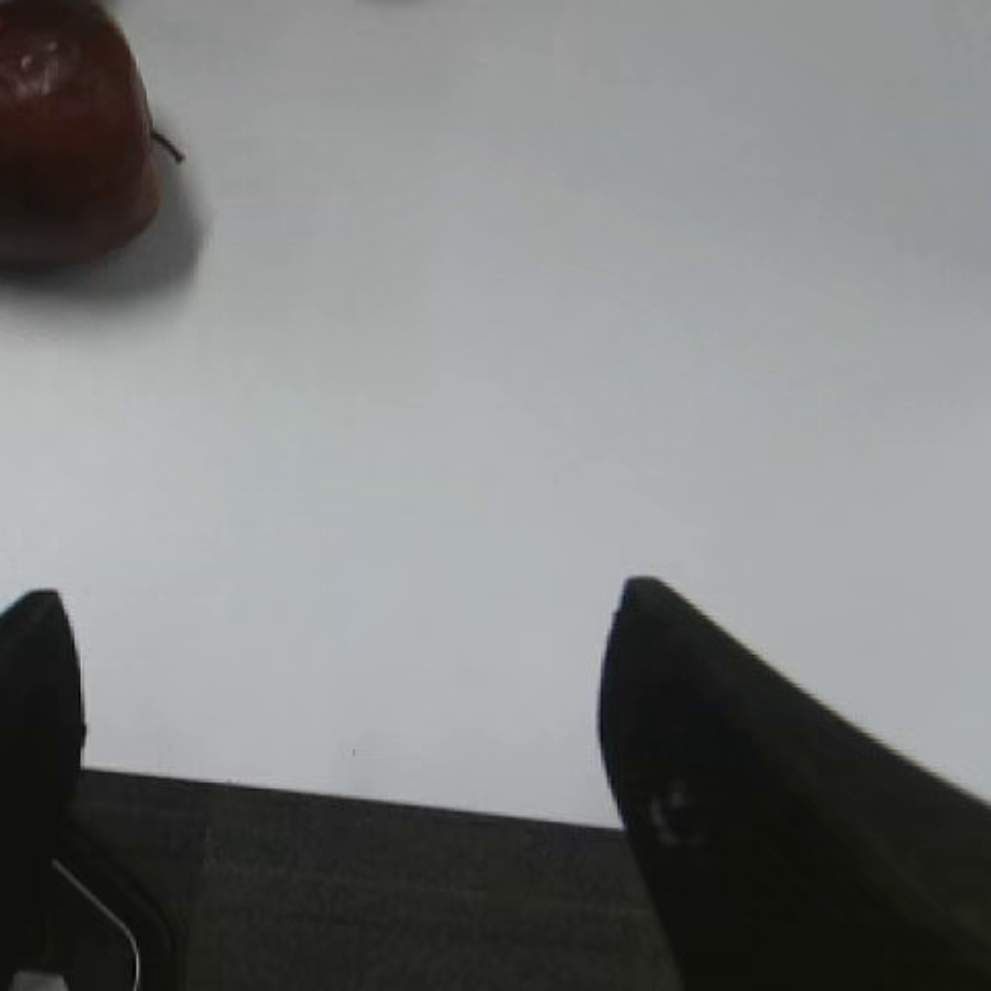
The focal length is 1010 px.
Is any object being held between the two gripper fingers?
No, nothing is held.

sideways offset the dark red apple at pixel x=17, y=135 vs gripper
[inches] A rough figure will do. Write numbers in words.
left: three inches

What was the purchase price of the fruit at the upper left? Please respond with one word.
Unknown

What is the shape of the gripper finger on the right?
It is a tapered shape that narrows to a blunt point.

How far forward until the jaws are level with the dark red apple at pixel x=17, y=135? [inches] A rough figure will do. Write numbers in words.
seven inches

